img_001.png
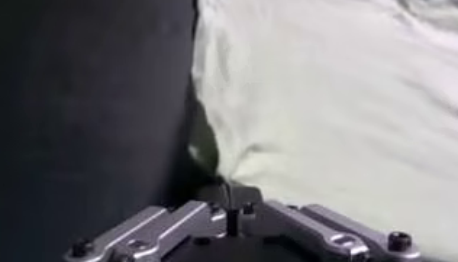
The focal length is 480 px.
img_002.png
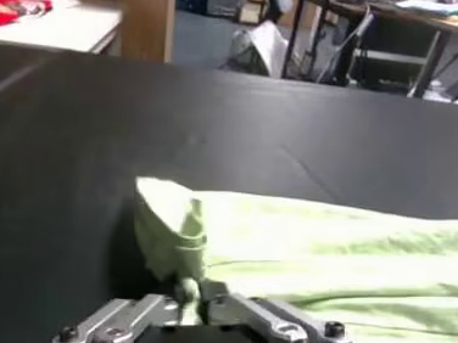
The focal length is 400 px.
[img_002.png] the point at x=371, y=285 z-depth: 0.264 m
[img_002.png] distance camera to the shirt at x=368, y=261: 0.278 m
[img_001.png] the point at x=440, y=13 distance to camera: 0.591 m
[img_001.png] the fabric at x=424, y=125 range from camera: 0.386 m
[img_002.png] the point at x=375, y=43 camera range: 3.930 m
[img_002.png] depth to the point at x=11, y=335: 0.181 m
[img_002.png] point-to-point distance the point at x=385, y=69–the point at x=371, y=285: 4.057 m
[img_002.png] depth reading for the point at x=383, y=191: 0.387 m
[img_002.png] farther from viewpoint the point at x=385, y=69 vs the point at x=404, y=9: the point at x=385, y=69
